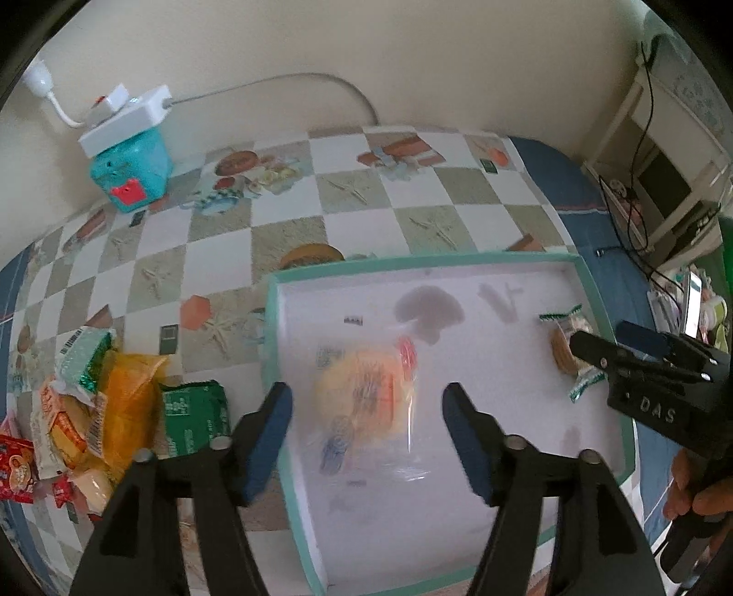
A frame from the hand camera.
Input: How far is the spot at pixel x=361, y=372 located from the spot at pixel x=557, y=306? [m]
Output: ~0.205 metres
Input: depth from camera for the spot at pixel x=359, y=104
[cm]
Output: Roughly 28.0 centimetres.
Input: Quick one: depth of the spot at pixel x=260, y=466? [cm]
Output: Estimated at 7.4 centimetres.
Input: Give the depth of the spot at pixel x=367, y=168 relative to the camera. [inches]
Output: The depth is 10.8 inches.
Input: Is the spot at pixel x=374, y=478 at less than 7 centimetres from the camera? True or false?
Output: false
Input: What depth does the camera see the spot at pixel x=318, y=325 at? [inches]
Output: It's roughly 7.9 inches from the lens.
